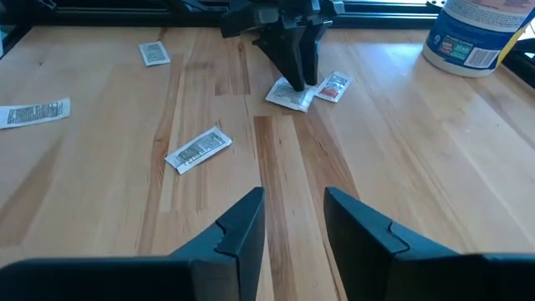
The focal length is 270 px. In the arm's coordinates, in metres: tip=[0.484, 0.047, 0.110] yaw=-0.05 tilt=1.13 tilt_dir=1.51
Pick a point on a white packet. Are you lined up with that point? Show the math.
White packet: pixel (291, 94)
Where the gripper would land, going straight down: (283, 290)
Gap right in the image ≈ 0.014 m
Gap up in the image ≈ 0.222 m
Image right, in the arm's axes = (cos(yaw), sin(yaw)) = (cos(-0.05), sin(-0.05)) = (0.999, -0.050)
Image up, in the arm's axes = (-sin(yaw), cos(yaw)) = (0.050, 0.999)
Move = gap right × image right + gap up × image up = 0.014 × (0.999, -0.050) + 0.222 × (0.050, 0.999) = (0.025, 0.221) m
Target = tip + move = (0.484, 0.047) + (0.025, 0.221) = (0.509, 0.268) m
Distance to move = √(0.025² + 0.221²) = 0.222 m
Lined up (within 0.02 m)? 0.222 ≥ 0.02, so no
